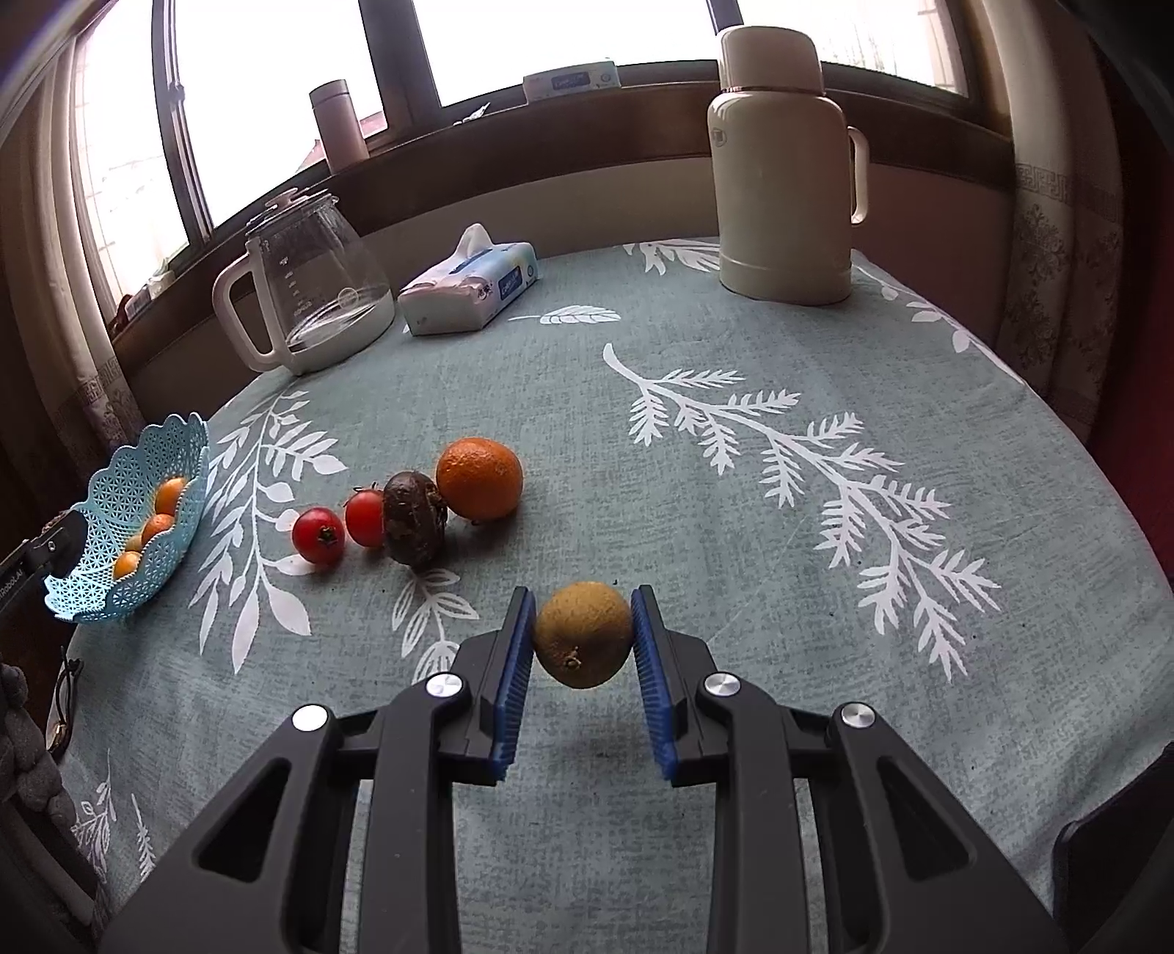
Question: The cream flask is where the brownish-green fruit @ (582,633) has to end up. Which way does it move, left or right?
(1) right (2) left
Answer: (1) right

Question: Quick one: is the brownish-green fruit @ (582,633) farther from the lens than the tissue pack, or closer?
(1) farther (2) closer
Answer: (2) closer

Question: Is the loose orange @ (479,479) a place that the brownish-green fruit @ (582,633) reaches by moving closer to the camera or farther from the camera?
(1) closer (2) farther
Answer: (2) farther

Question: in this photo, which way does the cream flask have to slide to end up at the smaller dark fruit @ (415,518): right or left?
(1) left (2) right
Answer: (1) left

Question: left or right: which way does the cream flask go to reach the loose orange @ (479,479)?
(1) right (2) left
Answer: (2) left

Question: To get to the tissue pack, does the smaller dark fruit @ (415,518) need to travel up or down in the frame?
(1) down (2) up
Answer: (2) up

